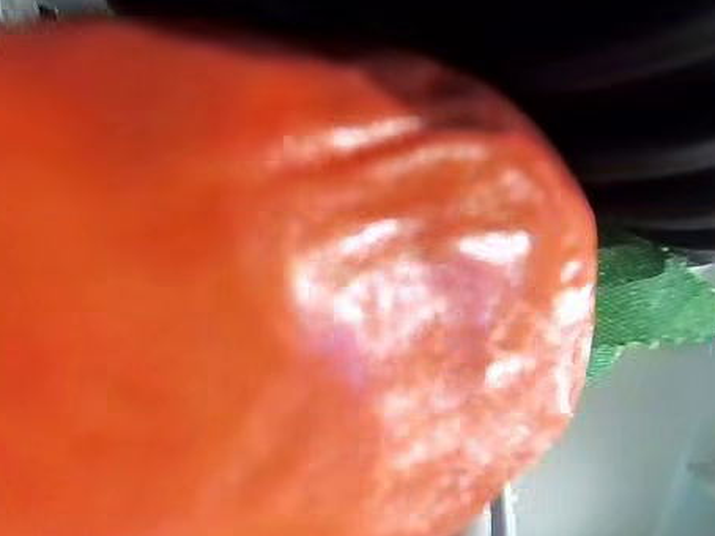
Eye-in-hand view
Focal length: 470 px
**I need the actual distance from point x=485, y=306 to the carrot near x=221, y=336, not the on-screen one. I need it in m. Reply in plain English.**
Somewhere around 0.035 m.

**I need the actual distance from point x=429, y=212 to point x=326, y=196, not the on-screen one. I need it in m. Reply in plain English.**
Somewhere around 0.014 m.

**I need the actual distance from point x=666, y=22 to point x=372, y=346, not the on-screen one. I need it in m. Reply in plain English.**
Somewhere around 0.059 m.

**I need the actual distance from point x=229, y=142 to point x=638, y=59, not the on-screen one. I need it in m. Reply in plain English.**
Somewhere around 0.059 m.

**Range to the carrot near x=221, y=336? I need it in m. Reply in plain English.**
Estimated at 0.054 m.

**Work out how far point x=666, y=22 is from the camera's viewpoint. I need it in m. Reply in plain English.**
It's roughly 0.062 m from the lens.

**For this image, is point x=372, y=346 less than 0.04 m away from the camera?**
no

